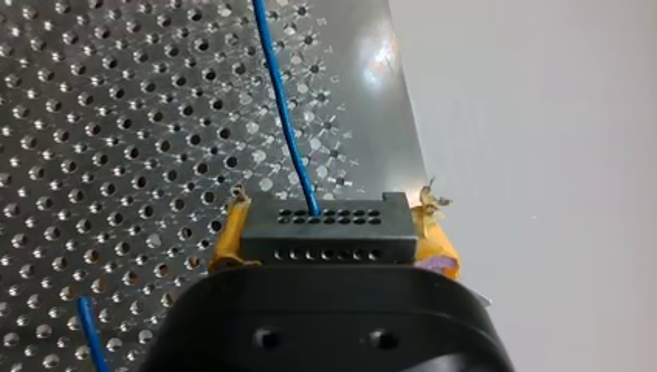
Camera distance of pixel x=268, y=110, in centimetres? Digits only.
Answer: 31.7
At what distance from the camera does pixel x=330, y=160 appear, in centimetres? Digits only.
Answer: 32.3
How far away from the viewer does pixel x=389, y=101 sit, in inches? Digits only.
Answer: 12.9
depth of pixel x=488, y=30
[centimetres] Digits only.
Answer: 34.0
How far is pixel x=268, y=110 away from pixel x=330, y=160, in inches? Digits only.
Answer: 2.1
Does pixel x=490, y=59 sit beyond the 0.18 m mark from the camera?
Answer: yes
